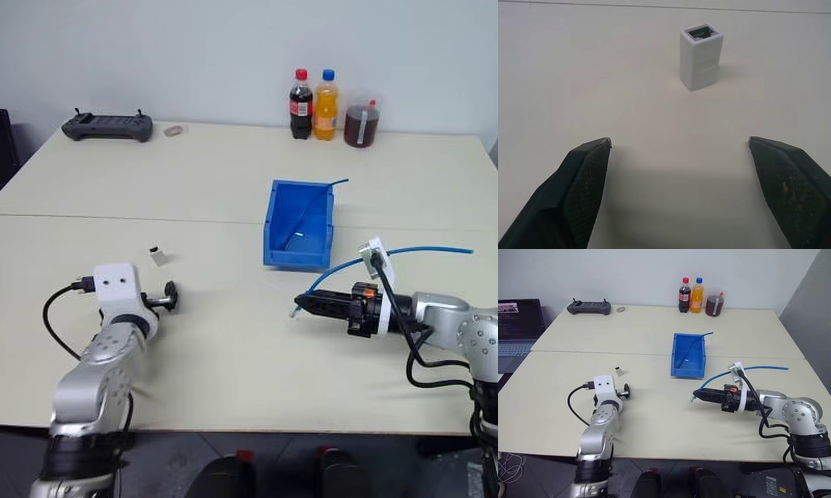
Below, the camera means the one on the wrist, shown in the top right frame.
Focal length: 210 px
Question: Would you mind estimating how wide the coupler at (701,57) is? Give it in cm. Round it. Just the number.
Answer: 2

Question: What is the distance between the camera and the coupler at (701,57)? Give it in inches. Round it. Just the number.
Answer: 5

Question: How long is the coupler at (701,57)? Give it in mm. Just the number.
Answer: 38

